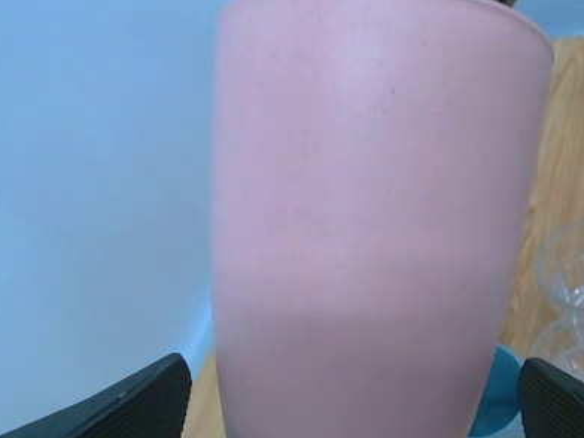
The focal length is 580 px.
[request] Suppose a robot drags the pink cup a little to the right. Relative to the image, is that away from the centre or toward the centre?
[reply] away from the centre
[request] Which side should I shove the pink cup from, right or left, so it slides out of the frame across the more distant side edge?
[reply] right
